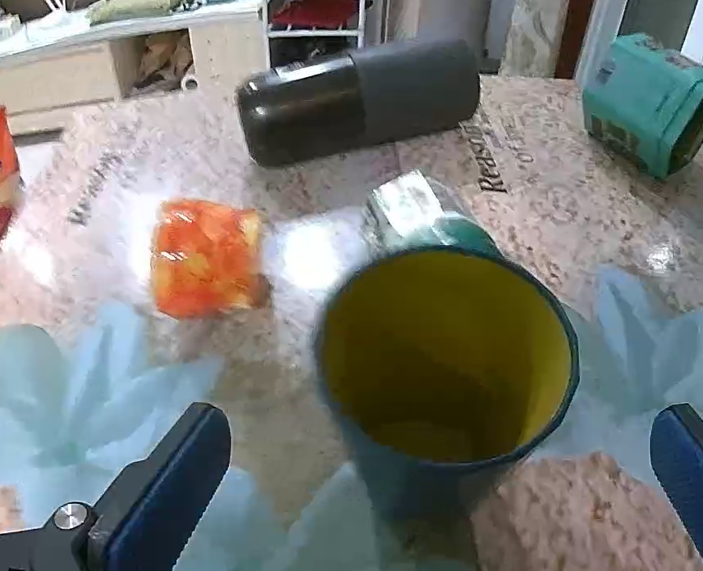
Determine whether point [475, 154] is positioned at a distance of less than 500 mm from the camera. Yes or no?

Yes

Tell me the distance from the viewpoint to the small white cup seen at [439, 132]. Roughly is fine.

Small white cup not found

Locate the cup with one point.

[447, 376]

